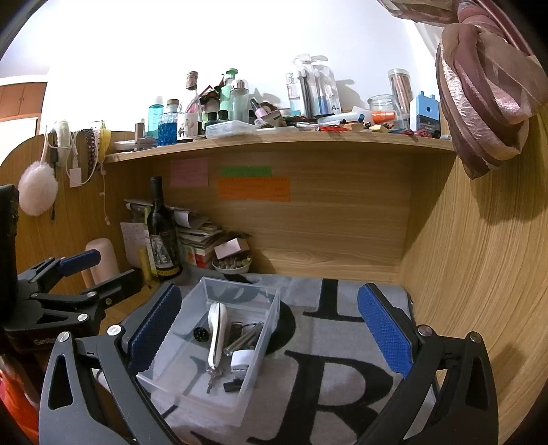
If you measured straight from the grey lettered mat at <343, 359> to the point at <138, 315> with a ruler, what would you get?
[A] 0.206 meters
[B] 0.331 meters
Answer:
[B] 0.331 meters
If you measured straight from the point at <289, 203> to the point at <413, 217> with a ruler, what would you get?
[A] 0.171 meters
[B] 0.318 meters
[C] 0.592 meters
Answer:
[B] 0.318 meters
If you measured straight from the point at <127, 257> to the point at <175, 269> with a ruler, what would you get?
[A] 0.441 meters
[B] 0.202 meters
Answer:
[B] 0.202 meters
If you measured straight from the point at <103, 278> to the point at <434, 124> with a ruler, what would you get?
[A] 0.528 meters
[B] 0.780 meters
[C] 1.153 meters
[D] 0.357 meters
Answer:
[B] 0.780 meters
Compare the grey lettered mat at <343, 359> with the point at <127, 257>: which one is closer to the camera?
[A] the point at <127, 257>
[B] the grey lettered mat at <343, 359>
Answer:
[B] the grey lettered mat at <343, 359>
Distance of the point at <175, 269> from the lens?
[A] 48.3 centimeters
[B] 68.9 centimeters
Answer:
[A] 48.3 centimeters
